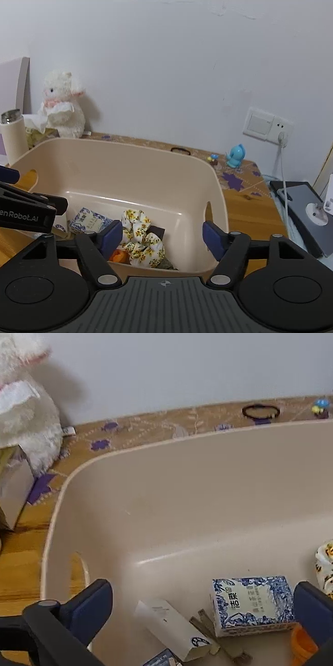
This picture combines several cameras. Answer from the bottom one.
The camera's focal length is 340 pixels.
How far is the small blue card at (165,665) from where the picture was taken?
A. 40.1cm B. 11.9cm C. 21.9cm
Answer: C
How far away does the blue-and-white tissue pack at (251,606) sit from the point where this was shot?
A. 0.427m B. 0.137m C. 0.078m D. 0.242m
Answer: D
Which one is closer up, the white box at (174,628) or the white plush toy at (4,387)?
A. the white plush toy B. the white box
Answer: B
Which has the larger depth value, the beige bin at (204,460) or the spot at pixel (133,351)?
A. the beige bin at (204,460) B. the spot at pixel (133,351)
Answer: B
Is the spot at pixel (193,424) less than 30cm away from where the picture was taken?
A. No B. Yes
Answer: A
